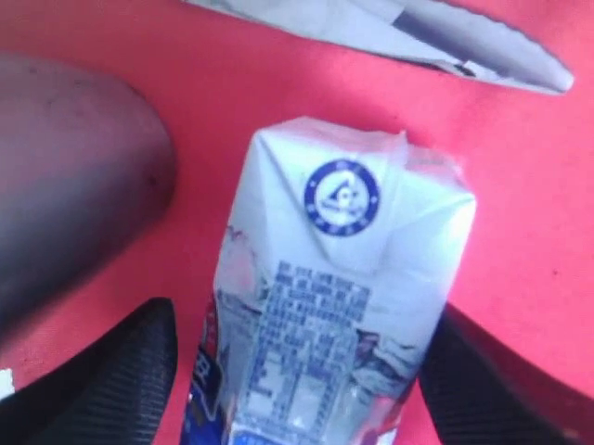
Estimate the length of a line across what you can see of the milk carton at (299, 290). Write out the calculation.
Physical size ≈ 4.8 cm
Edges: (216, 272), (437, 321)
Size in pixels = sqrt((437 - 216)^2 + (321 - 272)^2) = 226 px
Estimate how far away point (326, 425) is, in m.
0.096
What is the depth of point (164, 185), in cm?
13.4
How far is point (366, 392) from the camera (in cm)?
9.4
